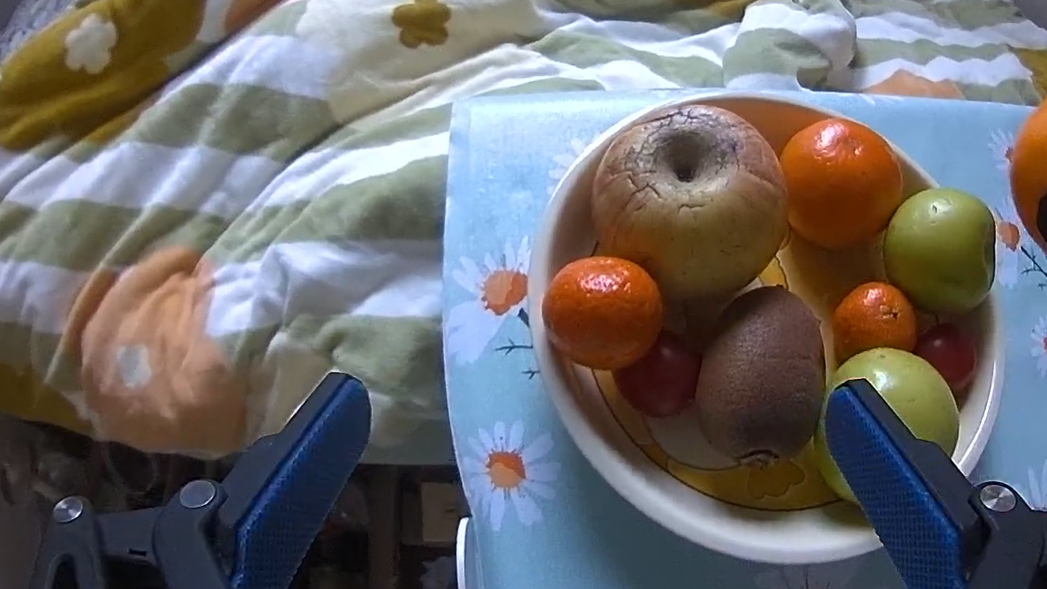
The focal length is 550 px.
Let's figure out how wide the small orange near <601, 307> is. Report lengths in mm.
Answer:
37 mm.
